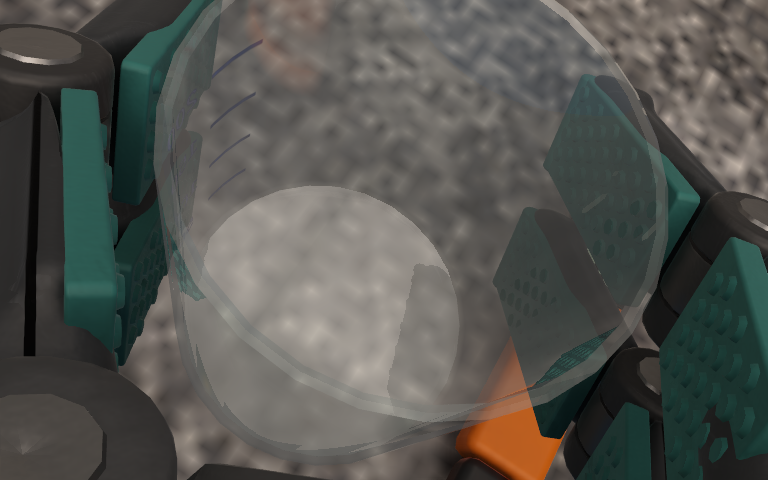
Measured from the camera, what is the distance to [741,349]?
0.238 ft

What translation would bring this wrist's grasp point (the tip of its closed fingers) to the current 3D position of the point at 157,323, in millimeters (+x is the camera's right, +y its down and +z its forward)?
(-71, 37, 97)

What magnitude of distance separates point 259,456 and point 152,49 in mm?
158

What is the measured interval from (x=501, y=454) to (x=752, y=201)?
5.57 inches

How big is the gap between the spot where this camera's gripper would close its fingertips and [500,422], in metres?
0.120

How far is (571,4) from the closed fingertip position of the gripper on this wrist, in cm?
22.7

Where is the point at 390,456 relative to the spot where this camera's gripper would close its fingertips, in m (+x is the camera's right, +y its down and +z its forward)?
(0.003, 0.080, 0.099)

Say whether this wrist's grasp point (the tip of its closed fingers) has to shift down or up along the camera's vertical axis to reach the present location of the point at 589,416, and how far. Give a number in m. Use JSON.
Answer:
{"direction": "down", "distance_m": 0.038}

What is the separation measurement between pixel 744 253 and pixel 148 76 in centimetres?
7.5

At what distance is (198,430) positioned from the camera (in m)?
0.217

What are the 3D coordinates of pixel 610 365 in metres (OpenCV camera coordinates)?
(0.036, 0.020, 0.113)

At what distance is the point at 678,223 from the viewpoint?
0.323ft

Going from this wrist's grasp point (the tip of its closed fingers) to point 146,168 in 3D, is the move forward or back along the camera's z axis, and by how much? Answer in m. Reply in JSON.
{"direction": "back", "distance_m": 0.035}

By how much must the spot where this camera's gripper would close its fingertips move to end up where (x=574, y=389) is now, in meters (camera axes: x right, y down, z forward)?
(0.032, 0.034, -0.013)

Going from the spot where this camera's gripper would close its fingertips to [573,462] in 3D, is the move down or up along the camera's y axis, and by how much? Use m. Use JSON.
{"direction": "down", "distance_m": 0.047}

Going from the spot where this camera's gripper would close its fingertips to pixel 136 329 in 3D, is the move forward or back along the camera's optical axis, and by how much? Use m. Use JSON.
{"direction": "back", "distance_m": 0.019}

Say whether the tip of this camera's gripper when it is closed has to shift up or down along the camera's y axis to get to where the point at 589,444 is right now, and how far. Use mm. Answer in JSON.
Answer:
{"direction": "down", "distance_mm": 43}

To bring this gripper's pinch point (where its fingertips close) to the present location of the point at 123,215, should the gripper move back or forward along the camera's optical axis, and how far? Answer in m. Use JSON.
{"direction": "back", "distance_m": 0.021}

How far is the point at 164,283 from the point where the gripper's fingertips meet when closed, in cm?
12.6

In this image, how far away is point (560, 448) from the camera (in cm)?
24.2
